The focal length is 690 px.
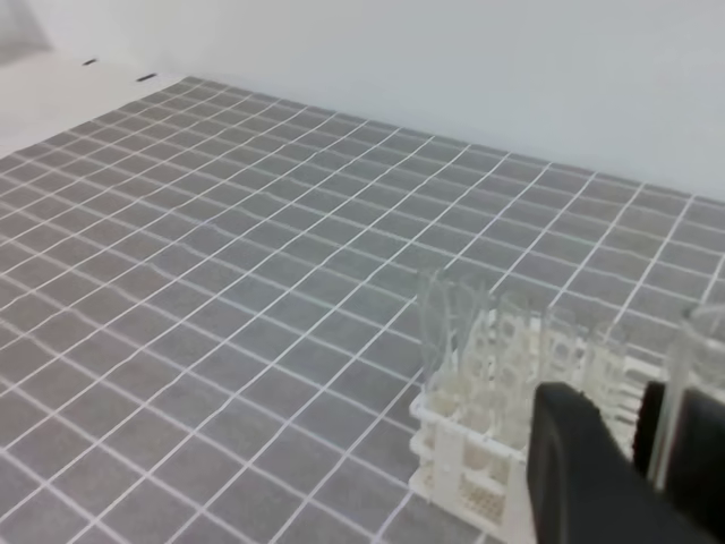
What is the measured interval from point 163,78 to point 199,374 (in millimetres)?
668

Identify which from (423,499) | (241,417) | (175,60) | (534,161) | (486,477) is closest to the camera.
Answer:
(486,477)

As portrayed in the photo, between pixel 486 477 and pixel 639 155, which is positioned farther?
pixel 639 155

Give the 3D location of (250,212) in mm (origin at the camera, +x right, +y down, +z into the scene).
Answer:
(-98, -78, 680)

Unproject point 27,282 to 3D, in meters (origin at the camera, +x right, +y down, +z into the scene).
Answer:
(-0.276, -0.008, 0.594)

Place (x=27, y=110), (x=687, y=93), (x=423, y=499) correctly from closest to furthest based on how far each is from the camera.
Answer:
(x=423, y=499), (x=687, y=93), (x=27, y=110)

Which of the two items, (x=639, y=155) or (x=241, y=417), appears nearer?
(x=241, y=417)

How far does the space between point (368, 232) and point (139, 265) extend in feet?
0.681

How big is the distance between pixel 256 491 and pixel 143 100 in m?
0.702

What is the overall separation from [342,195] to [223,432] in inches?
12.88

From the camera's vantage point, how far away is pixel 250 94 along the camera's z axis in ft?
3.124

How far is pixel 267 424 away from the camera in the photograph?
0.448 m

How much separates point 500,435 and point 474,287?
0.225 m

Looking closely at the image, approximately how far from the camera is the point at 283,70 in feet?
2.986

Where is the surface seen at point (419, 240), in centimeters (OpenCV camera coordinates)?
(6.3, -4.6, 62.5)

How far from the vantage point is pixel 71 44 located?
116.1cm

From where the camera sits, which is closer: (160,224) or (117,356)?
(117,356)

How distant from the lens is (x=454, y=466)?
0.364m

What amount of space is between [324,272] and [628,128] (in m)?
0.341

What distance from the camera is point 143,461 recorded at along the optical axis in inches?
16.84

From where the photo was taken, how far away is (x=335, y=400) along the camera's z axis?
1.521 feet

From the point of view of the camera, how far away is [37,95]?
98.2 cm

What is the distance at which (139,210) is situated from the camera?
69.4 centimetres
